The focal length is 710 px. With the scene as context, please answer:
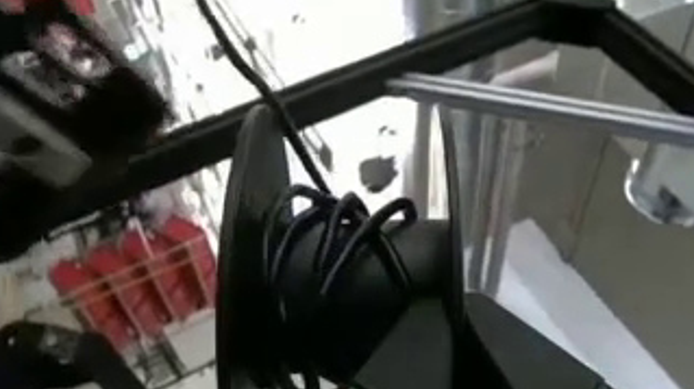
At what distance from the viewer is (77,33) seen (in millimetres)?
149

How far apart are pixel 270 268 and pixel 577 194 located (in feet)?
11.659

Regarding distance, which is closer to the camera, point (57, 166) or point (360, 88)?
point (57, 166)

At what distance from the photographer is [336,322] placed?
11.2cm

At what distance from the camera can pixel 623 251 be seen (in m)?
3.274

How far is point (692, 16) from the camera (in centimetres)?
165.9

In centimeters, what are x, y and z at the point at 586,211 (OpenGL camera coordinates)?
(118.6, -8.7, -343.7)

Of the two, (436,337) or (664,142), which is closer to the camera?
(436,337)

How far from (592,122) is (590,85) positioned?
159.5cm

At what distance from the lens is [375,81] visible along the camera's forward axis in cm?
64.4

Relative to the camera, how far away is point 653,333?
3.272m

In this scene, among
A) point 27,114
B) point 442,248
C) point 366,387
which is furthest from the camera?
point 27,114

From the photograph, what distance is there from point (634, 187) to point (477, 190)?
4.285 ft

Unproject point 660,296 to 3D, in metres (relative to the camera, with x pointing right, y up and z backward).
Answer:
(1.428, -0.466, -3.135)

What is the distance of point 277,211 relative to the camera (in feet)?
0.401

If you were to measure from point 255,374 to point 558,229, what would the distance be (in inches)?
149.90

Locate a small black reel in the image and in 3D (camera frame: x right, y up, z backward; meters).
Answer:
(296, 296), at (-0.008, -0.017, -0.114)

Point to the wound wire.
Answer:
(344,255)

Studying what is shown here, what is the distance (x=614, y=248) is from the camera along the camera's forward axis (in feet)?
10.902
